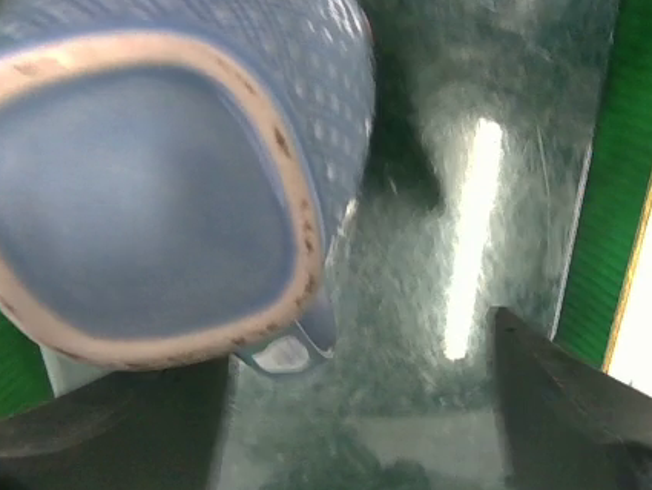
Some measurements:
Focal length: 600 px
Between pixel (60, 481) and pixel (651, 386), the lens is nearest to pixel (60, 481).
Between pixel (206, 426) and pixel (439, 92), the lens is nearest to pixel (206, 426).
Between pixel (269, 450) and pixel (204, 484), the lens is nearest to pixel (204, 484).
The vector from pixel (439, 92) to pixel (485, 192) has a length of 3.2 centimeters.
